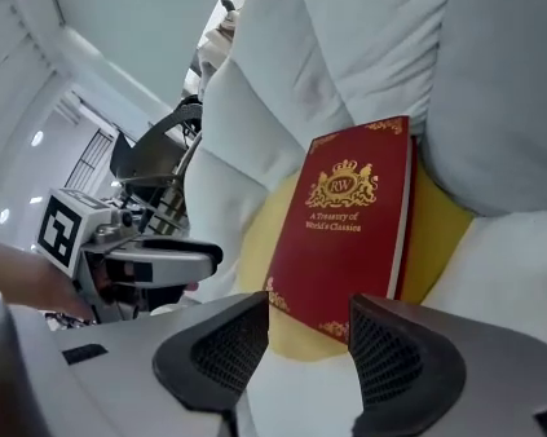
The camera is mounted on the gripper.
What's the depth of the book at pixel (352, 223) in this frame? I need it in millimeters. 203 millimeters.
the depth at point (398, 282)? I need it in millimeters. 175 millimeters.
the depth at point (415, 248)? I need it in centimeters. 18.0 centimeters.
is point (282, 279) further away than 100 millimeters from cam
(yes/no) Yes.
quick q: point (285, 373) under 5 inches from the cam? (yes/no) No.
